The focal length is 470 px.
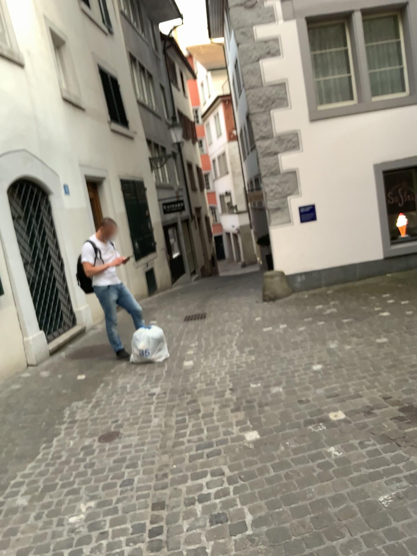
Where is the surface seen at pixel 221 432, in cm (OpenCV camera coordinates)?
(8, 108, 325)

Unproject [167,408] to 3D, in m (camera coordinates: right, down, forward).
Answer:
(-0.35, 1.09, 3.88)

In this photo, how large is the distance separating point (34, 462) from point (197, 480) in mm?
1287

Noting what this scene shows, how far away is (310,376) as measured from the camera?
391 cm

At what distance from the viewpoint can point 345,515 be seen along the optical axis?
7.15 feet

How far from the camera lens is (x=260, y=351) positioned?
4.86 metres

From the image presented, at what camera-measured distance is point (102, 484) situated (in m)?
2.88

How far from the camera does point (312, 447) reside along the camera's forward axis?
2799 mm

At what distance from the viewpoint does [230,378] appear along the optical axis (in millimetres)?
4285

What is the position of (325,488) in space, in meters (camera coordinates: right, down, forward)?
(0.59, 1.08, 2.39)

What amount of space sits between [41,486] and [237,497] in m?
1.30

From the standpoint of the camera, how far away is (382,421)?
2910 mm

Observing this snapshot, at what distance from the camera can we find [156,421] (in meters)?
3.65

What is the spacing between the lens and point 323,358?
14.0 ft

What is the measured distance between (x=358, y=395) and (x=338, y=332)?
65.3 inches
